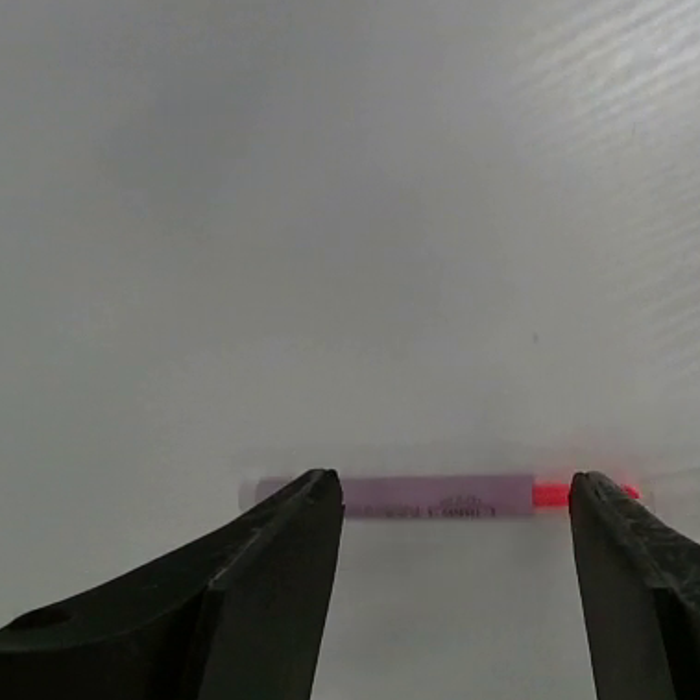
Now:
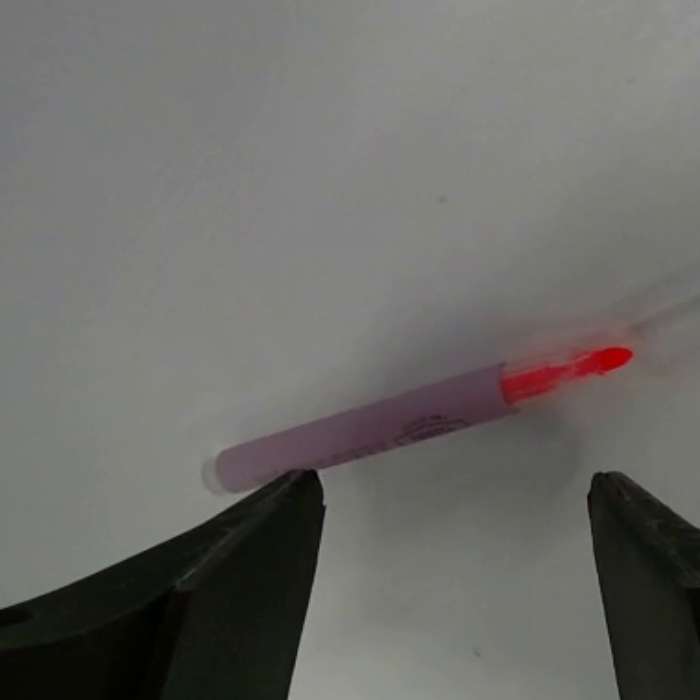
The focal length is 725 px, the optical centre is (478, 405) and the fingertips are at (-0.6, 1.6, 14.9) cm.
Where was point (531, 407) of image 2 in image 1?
[547, 517]
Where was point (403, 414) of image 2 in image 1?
[442, 490]
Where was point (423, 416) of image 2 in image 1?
[461, 495]
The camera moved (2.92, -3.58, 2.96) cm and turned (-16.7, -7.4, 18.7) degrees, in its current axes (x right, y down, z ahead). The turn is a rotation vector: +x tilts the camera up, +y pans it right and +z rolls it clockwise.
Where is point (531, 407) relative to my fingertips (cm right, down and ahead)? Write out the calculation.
In image 1: (547, 517)
Lens distortion: small
Corrected for the turn = (547, 517) rotated by (16.7, 7.4, -18.7) degrees = (641, 263)
Parallax in y = 263 − 407 = -144 px
Pixels from centre = 263 − 405 = -142 px
Depth = (focal length × move down − pixels from centre × move ahead) / parallax = (725 × (-3.58) − (-142) × 2.96) / (-144) = (-2595.5 − (-420.32)) / (-144) = -2175.18 / (-144) = 15.1 cm
Right of the camera = (x − centre x) × depth / focal length = (531 − 478) × 15.1 / 725 = 1.1 cm
Down from the camera = (y − centre y) × depth / focal length = (407 − 405) × 15.1 / 725 = 0.0 cm
From the fingertips = (right, down, depth) − fingertips = (1.1, 0.0, 15.1) − (-0.6, 1.6, 14.9) = (1.7, -1.6, 0.2) cm
Between the fingers? maybe
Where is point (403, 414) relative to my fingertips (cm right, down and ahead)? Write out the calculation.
In image 1: (442, 490)
Lens distortion: small
Corrected for the turn = (442, 490) rotated by (16.7, 7.4, -18.7) degrees = (530, 272)
Parallax in y = 272 − 414 = -142 px
Pixels from centre = 272 − 405 = -133 px
Depth = (focal length × move down − pixels from centre × move ahead) / parallax = (725 × (-3.58) − (-133) × 2.96) / (-142) = (-2595.5 − (-393.68)) / (-142) = -2201.82 / (-142) = 15.5 cm
Right of the camera = (x − centre x) × depth / focal length = (403 − 478) × 15.5 / 725 = -1.6 cm
Down from the camera = (y − centre y) × depth / focal length = (414 − 405) × 15.5 / 725 = 0.2 cm
From the fingertips = (right, down, depth) − fingertips = (-1.6, 0.2, 15.5) − (-0.6, 1.6, 14.9) = (-1.0, -1.4, 0.6) cm
Between the fingers? no
